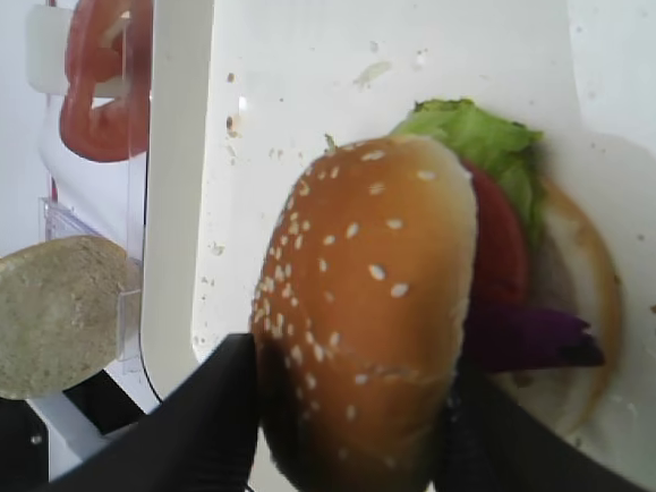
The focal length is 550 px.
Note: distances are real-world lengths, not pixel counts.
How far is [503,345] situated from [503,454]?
53mm

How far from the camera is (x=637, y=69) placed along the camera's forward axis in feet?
0.432

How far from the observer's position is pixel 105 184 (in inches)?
13.34

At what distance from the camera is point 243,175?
246mm

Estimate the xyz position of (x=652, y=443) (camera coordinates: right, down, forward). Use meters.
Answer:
(0.084, 0.051, 0.144)

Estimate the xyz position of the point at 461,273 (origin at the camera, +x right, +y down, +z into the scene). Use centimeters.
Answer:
(2.1, 0.4, 8.7)

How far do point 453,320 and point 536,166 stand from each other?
3.12 inches

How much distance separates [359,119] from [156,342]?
0.545 feet

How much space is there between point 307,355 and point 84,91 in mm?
212

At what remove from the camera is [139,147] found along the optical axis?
0.266 metres

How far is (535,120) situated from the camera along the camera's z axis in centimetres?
15.1

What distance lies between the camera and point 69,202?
38.8 centimetres

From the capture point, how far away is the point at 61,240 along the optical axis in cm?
28.3

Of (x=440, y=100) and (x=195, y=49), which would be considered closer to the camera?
(x=440, y=100)

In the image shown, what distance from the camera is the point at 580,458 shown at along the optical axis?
0.074 metres

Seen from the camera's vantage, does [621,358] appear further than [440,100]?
No

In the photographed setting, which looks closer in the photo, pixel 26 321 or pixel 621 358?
pixel 621 358

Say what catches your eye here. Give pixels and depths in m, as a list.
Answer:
- tomato slice (497, 249): 0.132 m
- pale bottom bun (581, 299): 0.136 m
